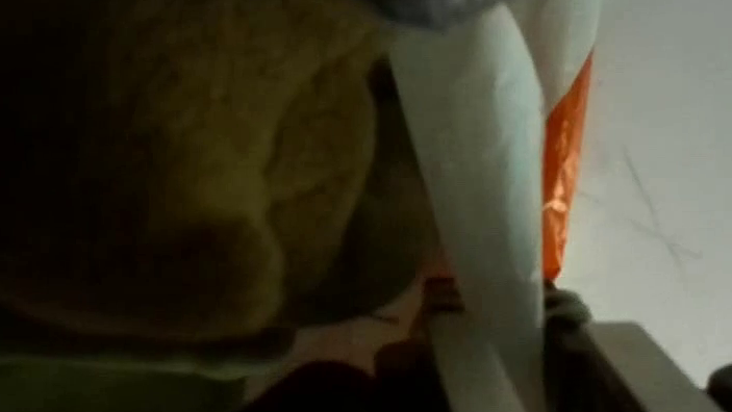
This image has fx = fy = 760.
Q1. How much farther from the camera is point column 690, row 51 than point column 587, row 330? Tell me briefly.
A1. Looks like 34 millimetres.

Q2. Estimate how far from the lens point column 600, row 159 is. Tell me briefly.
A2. Estimated at 184 millimetres.

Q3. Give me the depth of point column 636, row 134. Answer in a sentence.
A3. It's roughly 182 millimetres from the lens.

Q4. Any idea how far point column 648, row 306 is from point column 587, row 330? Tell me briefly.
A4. Around 61 millimetres.

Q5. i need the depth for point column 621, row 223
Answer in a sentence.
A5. It's roughly 188 millimetres from the lens.

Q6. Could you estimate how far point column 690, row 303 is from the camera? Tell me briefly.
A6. Approximately 194 millimetres.

